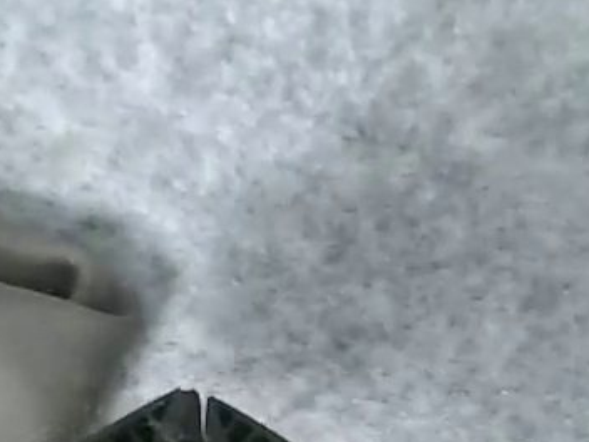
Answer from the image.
1. What distance is the spot at pixel column 159, row 66 from the camera at? (in cm)
11.8
2. How far are the spot at pixel column 255, row 297 and the spot at pixel column 248, row 20 from each other? (in cm)
4.5
3. Find the distance between the spot at pixel column 248, row 20 and the camera. (in cm)
11.6
4. how far away is the spot at pixel column 255, row 297 from the camera in this shot
(in cm)
13.0
5. the camera and the spot at pixel column 450, row 9 less than 6 centimetres apart?
nope
6. From the camera, how far is the spot at pixel column 283, row 208? (in cm)
12.5
7. distance from the spot at pixel column 30, row 114 to the spot at pixel column 450, row 9? (in cm)
6.6
